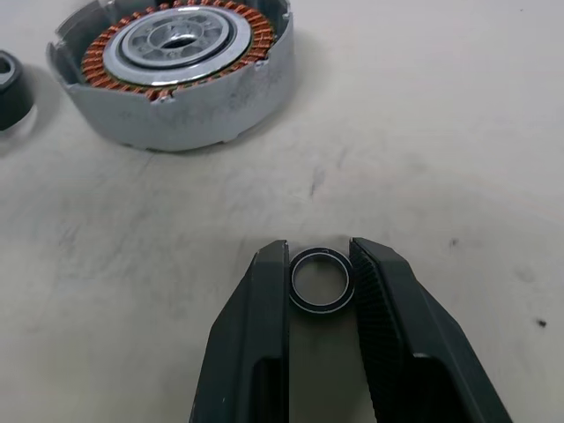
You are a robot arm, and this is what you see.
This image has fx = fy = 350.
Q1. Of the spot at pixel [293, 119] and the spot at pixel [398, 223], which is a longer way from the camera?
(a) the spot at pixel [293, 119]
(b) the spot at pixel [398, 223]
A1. a

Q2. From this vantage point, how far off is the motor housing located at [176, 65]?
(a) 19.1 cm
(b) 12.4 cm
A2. b

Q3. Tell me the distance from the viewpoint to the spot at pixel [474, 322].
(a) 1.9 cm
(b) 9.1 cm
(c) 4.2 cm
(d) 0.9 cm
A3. b

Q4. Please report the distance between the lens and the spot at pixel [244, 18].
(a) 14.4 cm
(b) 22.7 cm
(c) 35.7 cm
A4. a

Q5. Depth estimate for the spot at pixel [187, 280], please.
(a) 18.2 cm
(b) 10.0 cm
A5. b

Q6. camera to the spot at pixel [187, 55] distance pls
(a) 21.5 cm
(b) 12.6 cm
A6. b

